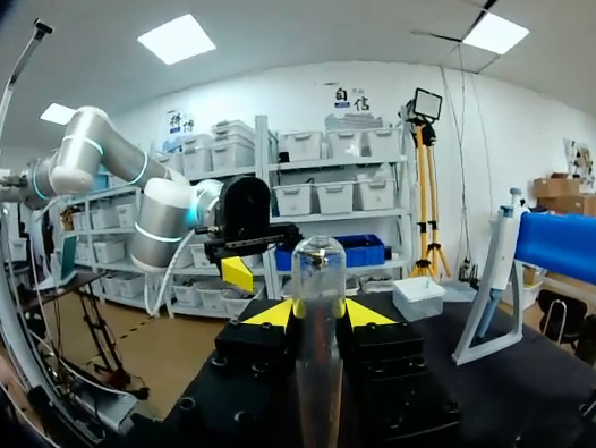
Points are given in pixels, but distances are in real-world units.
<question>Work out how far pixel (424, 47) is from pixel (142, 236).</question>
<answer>About 2780 mm.</answer>
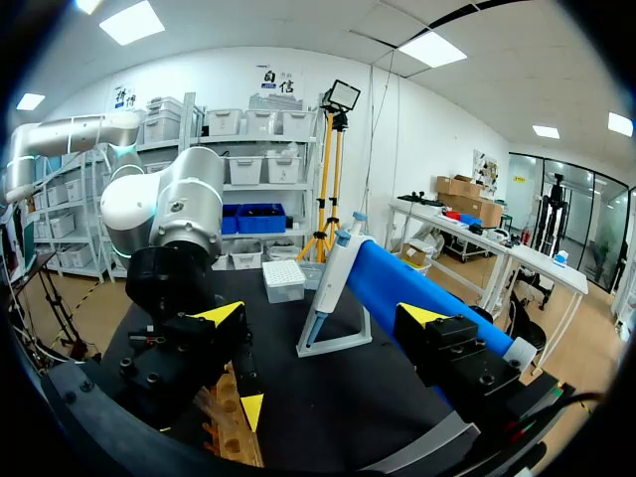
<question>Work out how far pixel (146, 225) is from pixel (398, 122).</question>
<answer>About 2997 mm.</answer>
